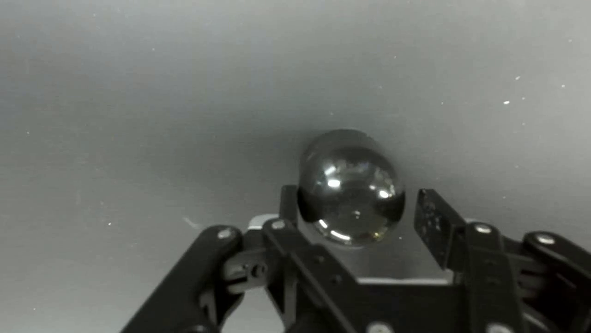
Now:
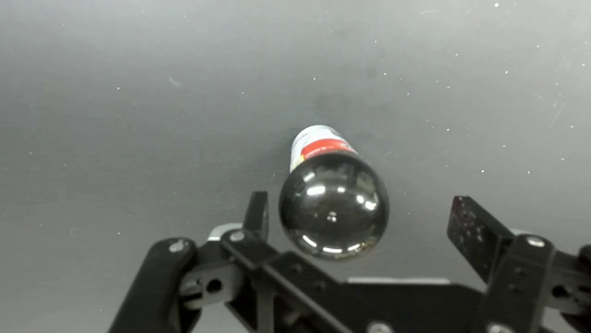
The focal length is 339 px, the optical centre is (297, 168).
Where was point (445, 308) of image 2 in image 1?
on the gripper
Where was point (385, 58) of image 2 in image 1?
[514, 223]
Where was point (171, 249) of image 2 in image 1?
on the gripper
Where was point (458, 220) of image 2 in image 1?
on the gripper
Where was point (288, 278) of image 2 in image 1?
on the gripper
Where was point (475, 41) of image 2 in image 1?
out of view
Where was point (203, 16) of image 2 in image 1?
[243, 142]
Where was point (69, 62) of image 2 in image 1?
[38, 185]
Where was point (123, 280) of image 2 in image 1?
out of view
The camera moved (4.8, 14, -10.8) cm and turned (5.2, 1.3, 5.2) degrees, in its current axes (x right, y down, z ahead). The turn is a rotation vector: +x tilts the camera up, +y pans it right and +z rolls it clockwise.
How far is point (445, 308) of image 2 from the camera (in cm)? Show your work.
In image 1: it moves with the camera, so can't triangulate
Depth: about 8.6 cm
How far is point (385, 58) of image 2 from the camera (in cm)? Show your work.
In image 1: (514, 223)
Lens distortion: small
Without the rotation = (514, 223) rotated by (-5.2, -1.3, -5.2) degrees = (512, 234)
Disparity in y = 234 - 58 = 176 px
Pixels from centre = 234 - 168 = 66 px
Depth = (focal length * move down - pixels from centre * move ahead) / disparity = (339 * 14 - 66 * (-10.8)) / 176 = (4746 - (-712.8)) / 176 = 5458.8 / 176 = 31.0 cm
